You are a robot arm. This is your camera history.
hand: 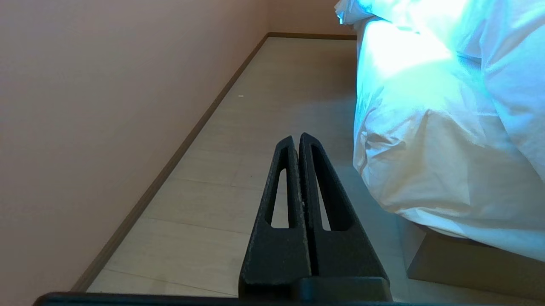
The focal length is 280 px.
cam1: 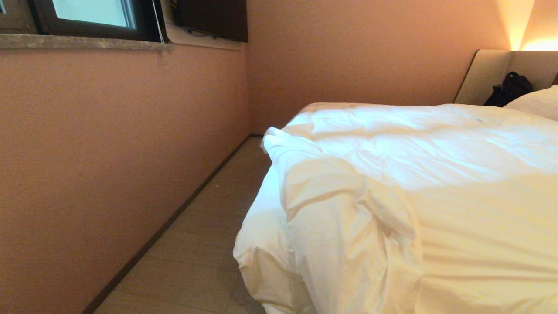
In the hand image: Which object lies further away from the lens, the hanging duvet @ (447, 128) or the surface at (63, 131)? The surface at (63, 131).
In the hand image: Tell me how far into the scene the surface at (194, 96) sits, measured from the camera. 132.2 cm.
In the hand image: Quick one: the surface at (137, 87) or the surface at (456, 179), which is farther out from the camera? The surface at (137, 87).
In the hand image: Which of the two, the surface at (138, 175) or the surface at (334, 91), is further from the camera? The surface at (334, 91).
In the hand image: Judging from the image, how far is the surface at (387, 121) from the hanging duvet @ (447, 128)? 9.4 cm.
